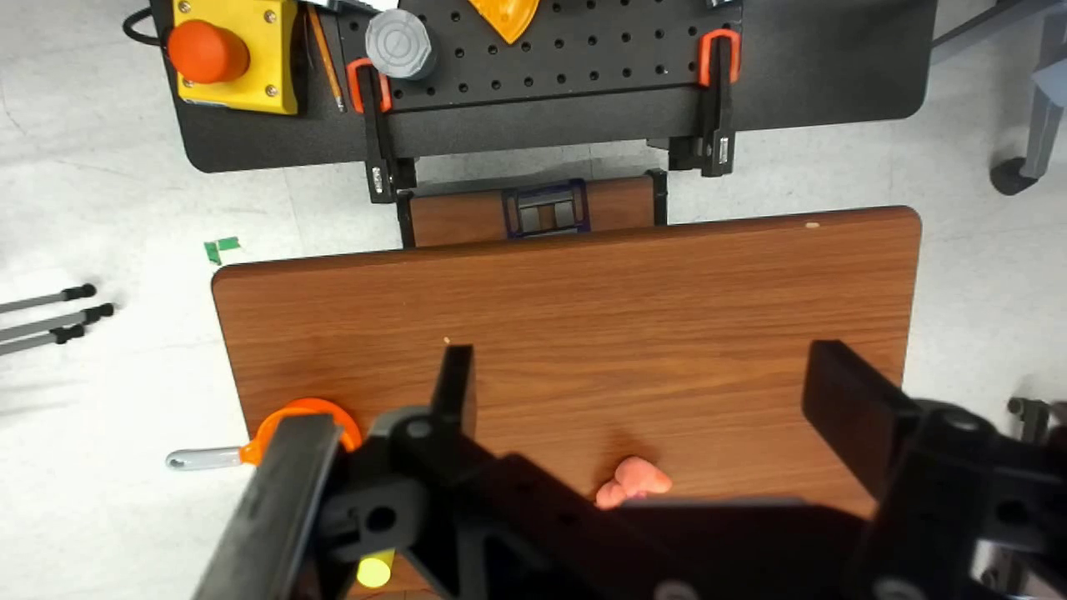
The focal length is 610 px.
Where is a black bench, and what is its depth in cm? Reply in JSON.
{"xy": [558, 129], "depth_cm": 50.2}
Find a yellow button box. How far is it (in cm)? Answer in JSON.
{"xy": [243, 54], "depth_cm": 42.2}
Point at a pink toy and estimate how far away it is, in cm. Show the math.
Pixel: (637, 477)
Edge pixels: (597, 488), (662, 471)
Apparent size = sqrt((662 - 597)**2 + (488 - 471)**2) = 67 px
Actual size ~ 6.3 cm
Depth = focal length * actual size / apparent size = 610 * 6.3 / 67 = 57.4 cm
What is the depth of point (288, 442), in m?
0.11
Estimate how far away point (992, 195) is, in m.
1.32
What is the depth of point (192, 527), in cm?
150.6
